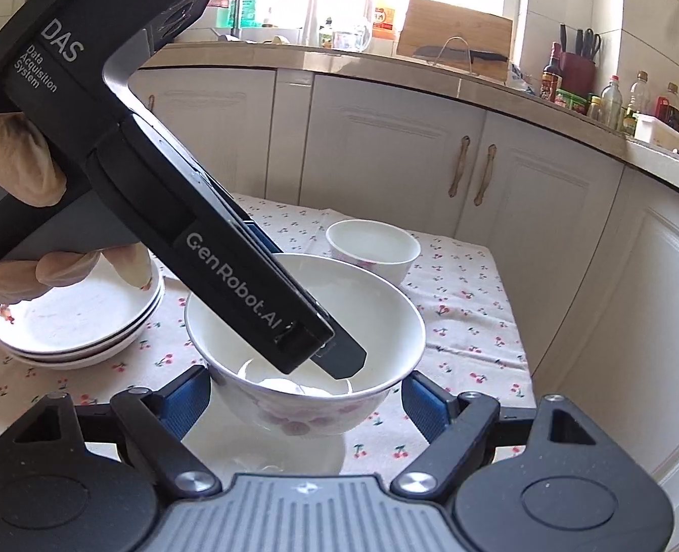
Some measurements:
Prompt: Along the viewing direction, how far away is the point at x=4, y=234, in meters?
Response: 0.098m

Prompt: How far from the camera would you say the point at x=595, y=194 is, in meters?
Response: 0.736m

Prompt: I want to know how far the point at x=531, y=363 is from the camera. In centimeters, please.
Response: 99.5cm

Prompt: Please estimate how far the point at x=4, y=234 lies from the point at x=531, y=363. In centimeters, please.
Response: 116.8cm

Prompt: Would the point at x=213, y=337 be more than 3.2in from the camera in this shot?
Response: Yep

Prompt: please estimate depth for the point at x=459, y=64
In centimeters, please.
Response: 99.0cm

